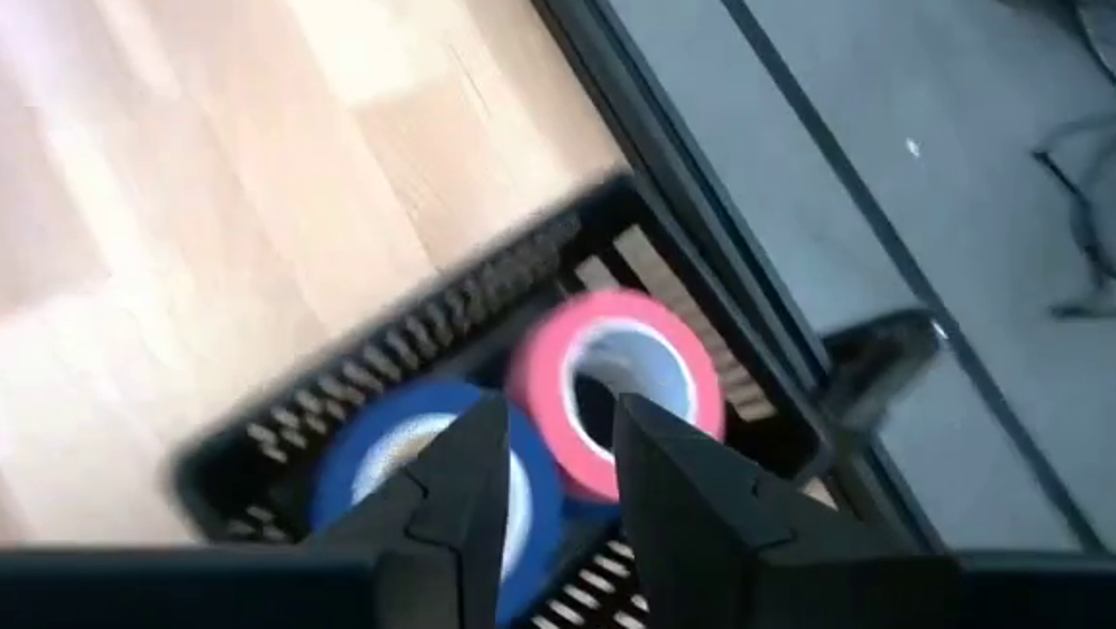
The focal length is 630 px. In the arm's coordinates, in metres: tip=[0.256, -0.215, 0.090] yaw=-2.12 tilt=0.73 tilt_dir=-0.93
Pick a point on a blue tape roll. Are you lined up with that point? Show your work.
Blue tape roll: pixel (380, 442)
Where the gripper would land if lowered vertically: (435, 462)
Error right in the image ≈ -0.025 m
Error up in the image ≈ 0.001 m
Image right, in the arm's axes = (cos(yaw), sin(yaw)) = (cos(-2.12), sin(-2.12)) = (-0.522, -0.853)
Image up, in the arm's axes = (-sin(yaw), cos(yaw)) = (0.853, -0.522)
Move = error right × image right + error up × image up = -0.025 × (-0.522, -0.853) + 0.001 × (0.853, -0.522) = (0.014, 0.021) m
New position = tip + move = (0.256, -0.215) + (0.014, 0.021) = (0.270, -0.194) m
Length of the move = √(0.014² + 0.021²) = 0.025 m
Lined up (within 0.02 m)? 0.025 ≥ 0.02, so no
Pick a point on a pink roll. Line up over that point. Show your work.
Pink roll: pixel (612, 337)
Where the gripper would land if lowered vertically: (435, 462)
Error right in the image ≈ 0.040 m
Error up in the image ≈ 0.033 m
Image right, in the arm's axes = (cos(yaw), sin(yaw)) = (cos(-2.12), sin(-2.12)) = (-0.522, -0.853)
Image up, in the arm's axes = (-sin(yaw), cos(yaw)) = (0.853, -0.522)
Move = error right × image right + error up × image up = 0.040 × (-0.522, -0.853) + 0.033 × (0.853, -0.522) = (0.007, -0.051) m
New position = tip + move = (0.256, -0.215) + (0.007, -0.051) = (0.263, -0.266) m
Length of the move = √(0.007² + (-0.051)²) = 0.051 m
Lined up before moving (within 0.02 m)? 0.051 ≥ 0.02, so no
